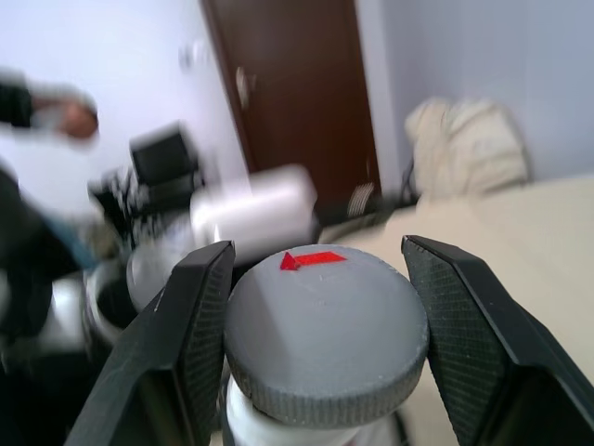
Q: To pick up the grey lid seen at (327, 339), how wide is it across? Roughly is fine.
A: 4cm, roughly.
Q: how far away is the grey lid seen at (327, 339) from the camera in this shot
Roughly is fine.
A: 8cm.
